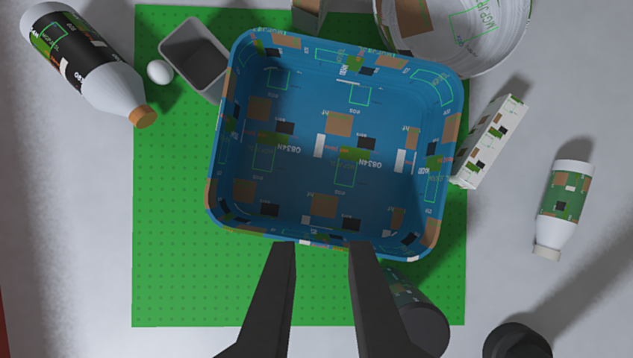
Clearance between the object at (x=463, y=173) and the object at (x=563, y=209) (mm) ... 88
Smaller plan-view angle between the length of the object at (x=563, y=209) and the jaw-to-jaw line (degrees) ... 72
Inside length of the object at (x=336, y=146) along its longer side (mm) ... 240
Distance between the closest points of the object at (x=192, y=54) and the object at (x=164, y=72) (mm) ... 6
